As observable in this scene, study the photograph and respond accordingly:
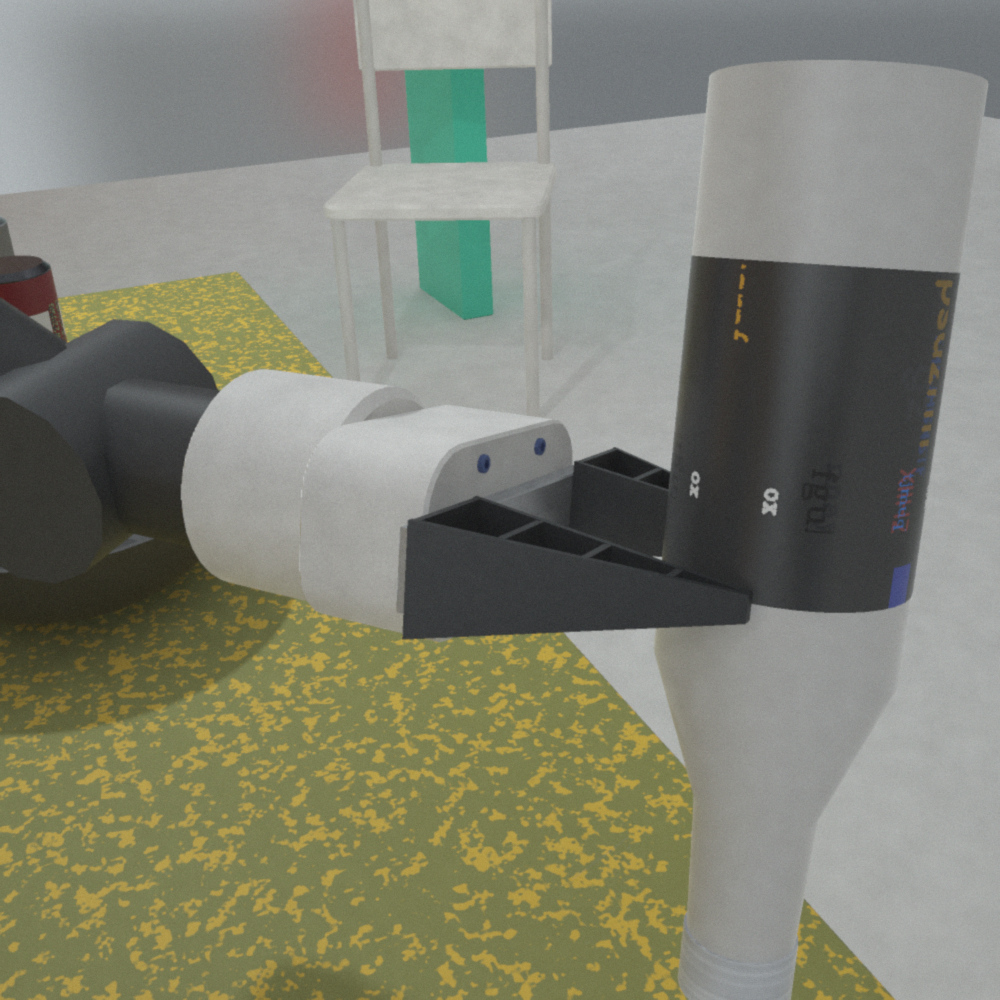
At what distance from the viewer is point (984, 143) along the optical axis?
4.885m

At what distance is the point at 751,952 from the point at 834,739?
6.6cm

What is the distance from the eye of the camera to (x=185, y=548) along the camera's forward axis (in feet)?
1.848

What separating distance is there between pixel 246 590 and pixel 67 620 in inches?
3.65

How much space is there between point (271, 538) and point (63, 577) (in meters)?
0.094

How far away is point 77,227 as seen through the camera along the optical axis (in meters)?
4.110

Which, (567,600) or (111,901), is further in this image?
(111,901)

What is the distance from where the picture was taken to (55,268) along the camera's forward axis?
3.627m

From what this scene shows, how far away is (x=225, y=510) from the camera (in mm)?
317

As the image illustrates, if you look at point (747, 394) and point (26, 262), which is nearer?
point (747, 394)

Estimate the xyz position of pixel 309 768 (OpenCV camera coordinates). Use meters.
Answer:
(-0.081, 0.114, 0.483)

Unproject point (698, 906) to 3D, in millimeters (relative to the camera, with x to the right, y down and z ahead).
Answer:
(51, 105, 295)

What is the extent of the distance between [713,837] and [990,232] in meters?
3.766

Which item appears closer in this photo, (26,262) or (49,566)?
(49,566)

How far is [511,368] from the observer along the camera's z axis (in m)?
2.693

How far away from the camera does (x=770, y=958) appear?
290 mm

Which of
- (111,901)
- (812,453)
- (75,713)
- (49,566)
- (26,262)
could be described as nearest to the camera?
(812,453)

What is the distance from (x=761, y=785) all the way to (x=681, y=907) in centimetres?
15.8

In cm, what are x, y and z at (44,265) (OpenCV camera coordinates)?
(-28.6, -14.7, 71.5)

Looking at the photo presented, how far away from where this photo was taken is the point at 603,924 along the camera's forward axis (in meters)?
0.404

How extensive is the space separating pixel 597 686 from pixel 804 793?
0.840 ft

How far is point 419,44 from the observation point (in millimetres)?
2447

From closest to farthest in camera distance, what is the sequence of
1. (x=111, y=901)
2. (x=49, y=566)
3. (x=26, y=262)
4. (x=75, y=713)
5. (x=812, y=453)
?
(x=812, y=453) → (x=49, y=566) → (x=111, y=901) → (x=75, y=713) → (x=26, y=262)
